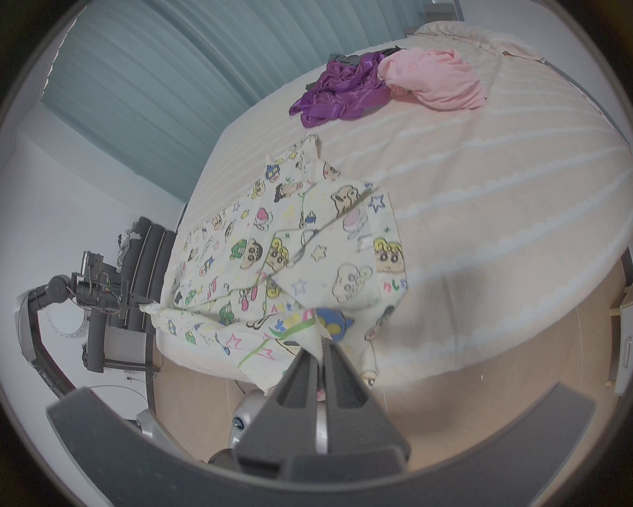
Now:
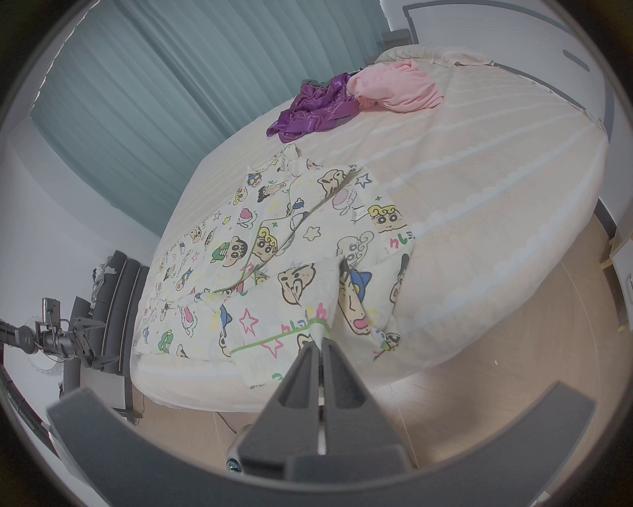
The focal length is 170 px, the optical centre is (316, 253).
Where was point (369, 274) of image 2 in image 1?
[352, 320]
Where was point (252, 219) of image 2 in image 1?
[267, 221]
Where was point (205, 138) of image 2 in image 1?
[228, 105]
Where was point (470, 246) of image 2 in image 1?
[460, 304]
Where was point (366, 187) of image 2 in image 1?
[378, 212]
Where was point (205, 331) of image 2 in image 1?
[225, 322]
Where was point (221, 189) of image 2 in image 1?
[241, 173]
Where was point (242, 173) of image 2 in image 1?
[262, 159]
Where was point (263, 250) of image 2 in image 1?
[275, 259]
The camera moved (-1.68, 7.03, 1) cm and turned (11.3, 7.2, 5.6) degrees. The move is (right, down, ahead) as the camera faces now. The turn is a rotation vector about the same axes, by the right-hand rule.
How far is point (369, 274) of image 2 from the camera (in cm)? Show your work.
In image 1: (352, 320)
Lens distortion: small
Corrected for the turn = (352, 320) rotated by (-11.3, -7.2, -5.6) degrees = (341, 357)
Parallax in y = 357 - 274 = 83 px
Pixels from centre = 357 - 253 = 104 px
Depth = (focal length * move down - pixels from centre * move ahead) / parallax = (170 * 7.03 - 104 * 1) / 83 = (1195.1 - 104) / 83 = 1091.1 / 83 = 13.1 cm
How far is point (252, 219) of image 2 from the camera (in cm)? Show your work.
In image 1: (267, 221)
Lens distortion: small
Corrected for the turn = (267, 221) rotated by (-11.3, -7.2, -5.6) degrees = (242, 260)
Parallax in y = 260 - 219 = 41 px
Pixels from centre = 260 - 253 = 7 px
Depth = (focal length * move down - pixels from centre * move ahead) / parallax = (170 * 7.03 - 7 * 1) / 41 = (1195.1 - 7) / 41 = 1188.1 / 41 = 29.0 cm
